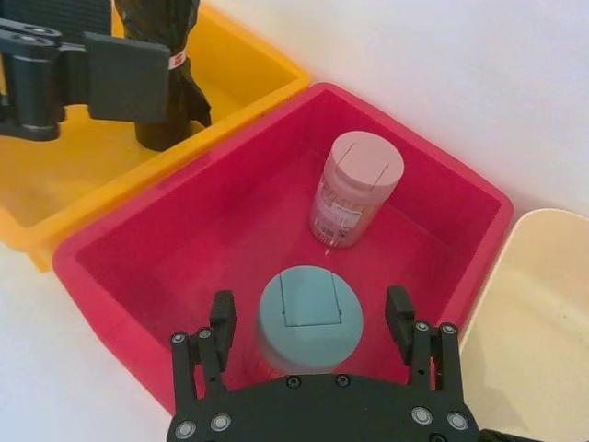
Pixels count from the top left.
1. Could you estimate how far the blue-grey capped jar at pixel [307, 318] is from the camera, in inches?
The camera is 6.4 inches from the blue-grey capped jar at pixel [307, 318].
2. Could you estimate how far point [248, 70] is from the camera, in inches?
The camera is 12.7 inches from point [248, 70].
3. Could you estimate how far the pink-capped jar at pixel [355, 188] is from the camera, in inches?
The camera is 8.9 inches from the pink-capped jar at pixel [355, 188].
